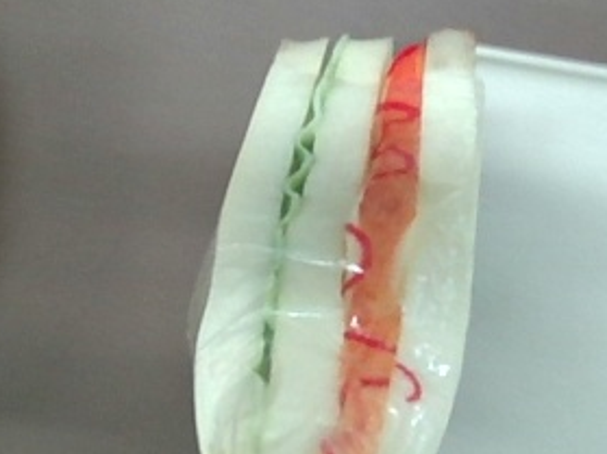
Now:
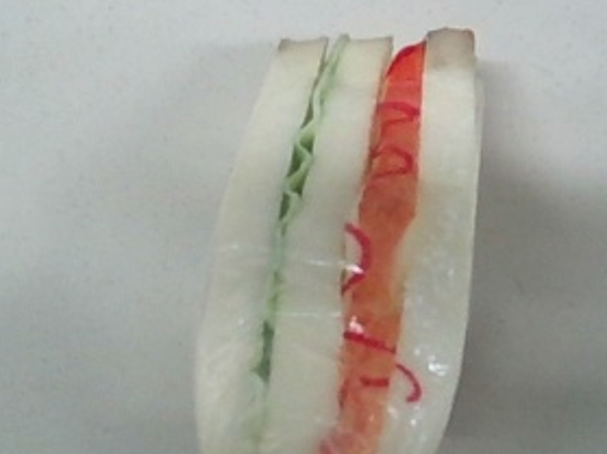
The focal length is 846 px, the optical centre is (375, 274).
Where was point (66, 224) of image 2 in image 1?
[567, 381]
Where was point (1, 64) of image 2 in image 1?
[542, 278]
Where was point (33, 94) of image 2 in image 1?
[561, 297]
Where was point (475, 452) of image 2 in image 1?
out of view
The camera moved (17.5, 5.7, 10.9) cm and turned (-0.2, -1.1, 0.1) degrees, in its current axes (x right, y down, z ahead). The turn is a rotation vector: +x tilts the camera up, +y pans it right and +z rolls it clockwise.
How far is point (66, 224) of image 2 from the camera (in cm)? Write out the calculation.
Match in image 1: (567, 381)
Lens distortion: small
Without the rotation = (567, 381) rotated by (0.2, 1.1, -0.1) degrees = (584, 378)
Disparity in x = 584 − 66 = 518 px
Pixels from centre = 584 − 375 = 209 px
Depth = (focal length × move right − pixels from centre × move ahead) ÷ disparity = (846 × 17.5 − 209 × 10.9) ÷ 518 = (14805 − 2278.1) ÷ 518 = 12526.9 ÷ 518 = 24.2 cm
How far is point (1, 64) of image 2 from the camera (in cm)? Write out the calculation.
Match in image 1: (542, 278)
Lens distortion: small
Without the rotation = (542, 278) rotated by (0.2, 1.1, -0.1) degrees = (559, 275)
Disparity in x = 559 − 1 = 558 px
Pixels from centre = 559 − 375 = 184 px
Depth = (focal length × move right − pixels from centre × move ahead) ÷ disparity = (846 × 17.5 − 184 × 10.9) ÷ 558 = (14805 − 2005.6) ÷ 558 = 12799.4 ÷ 558 = 22.9 cm
